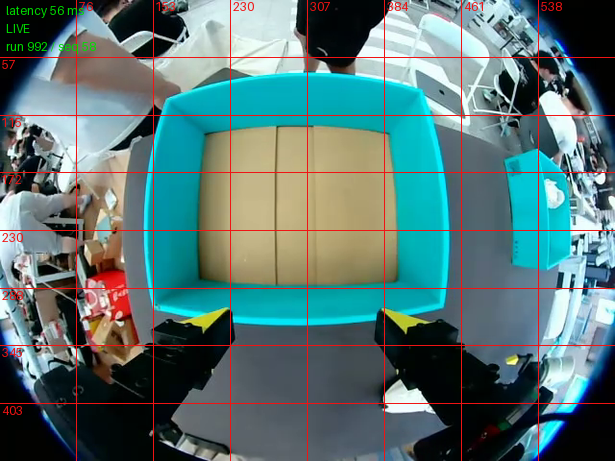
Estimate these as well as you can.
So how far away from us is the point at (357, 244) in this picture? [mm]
334 mm
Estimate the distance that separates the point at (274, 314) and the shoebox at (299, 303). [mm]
44 mm
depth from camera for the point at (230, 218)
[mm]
331 mm
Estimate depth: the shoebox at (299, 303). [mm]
247 mm
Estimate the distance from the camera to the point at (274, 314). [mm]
212 mm
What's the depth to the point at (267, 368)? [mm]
338 mm
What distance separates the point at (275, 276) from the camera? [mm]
331 mm
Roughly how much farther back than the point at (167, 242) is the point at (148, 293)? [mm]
96 mm
